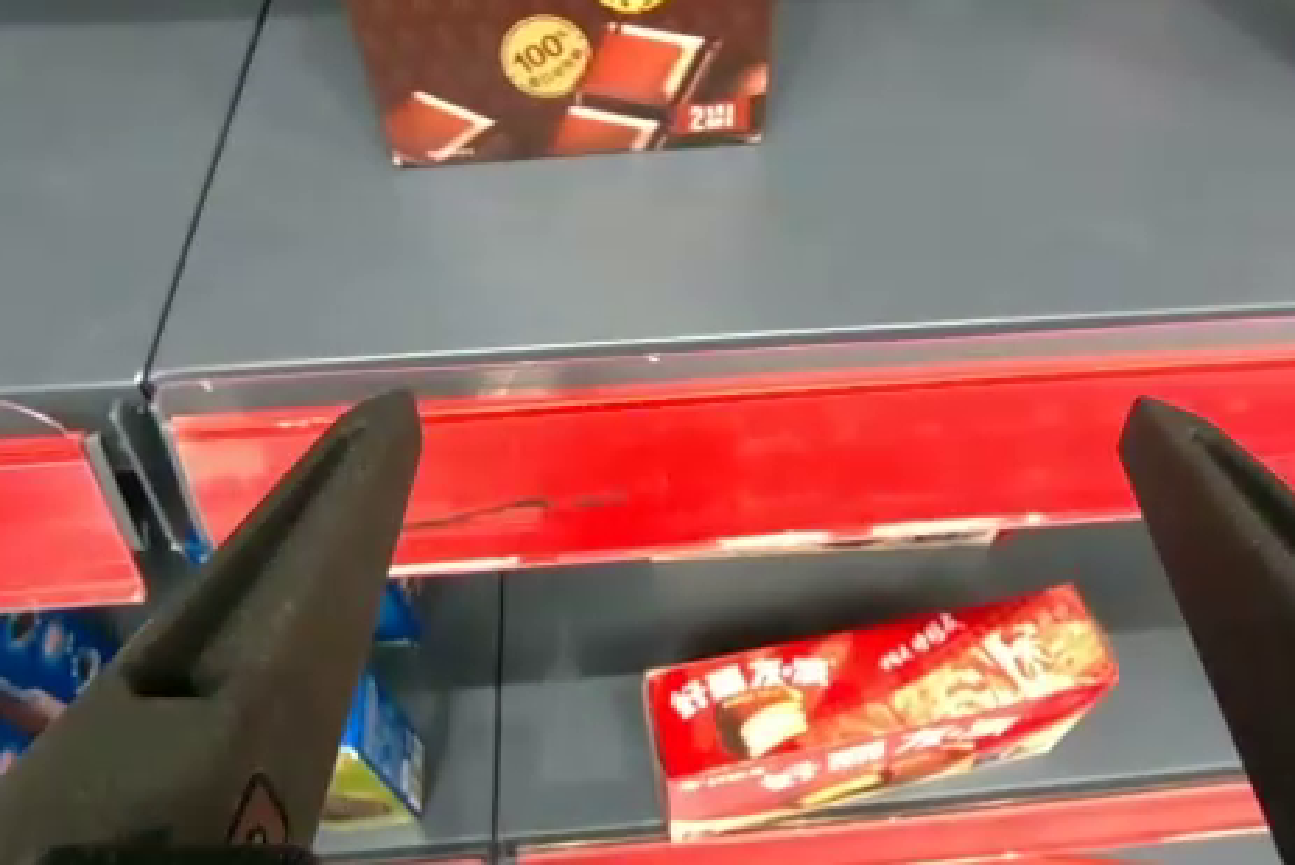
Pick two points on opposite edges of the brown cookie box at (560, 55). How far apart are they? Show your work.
Physical size ~ 9.1 cm
Edge pixels: (365, 55), (767, 55)
Apparent size = 767 - 365 = 402 px
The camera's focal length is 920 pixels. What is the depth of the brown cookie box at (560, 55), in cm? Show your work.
Distance = focal length * physical size / apparent size = 920 * 9.1 / 402 = 20.8 cm
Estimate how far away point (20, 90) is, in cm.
23.8
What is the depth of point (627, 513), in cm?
20.5
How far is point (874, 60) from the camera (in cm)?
25.3
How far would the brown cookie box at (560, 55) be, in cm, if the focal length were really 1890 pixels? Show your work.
Distance = focal length * physical size / apparent size = 1890 * 9.1 / 402 = 42.8 cm
